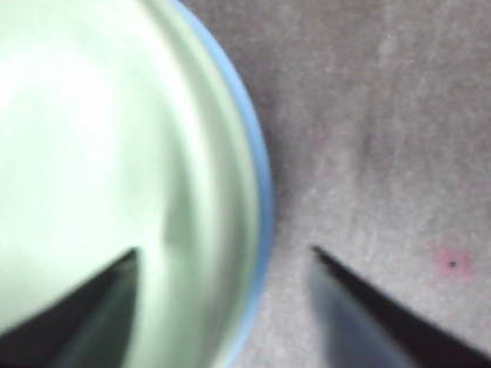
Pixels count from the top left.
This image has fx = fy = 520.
**Question:** Operator question: how far should I jog the arm left/right and up/down to center on the green bowl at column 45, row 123?
[A] right 6 cm and up 2 cm
[B] left 6 cm and up 2 cm
**Answer:** [B]

**Question:** How far away from the viewer does the green bowl sit?
[A] 9 cm
[B] 18 cm
[C] 37 cm
**Answer:** [B]

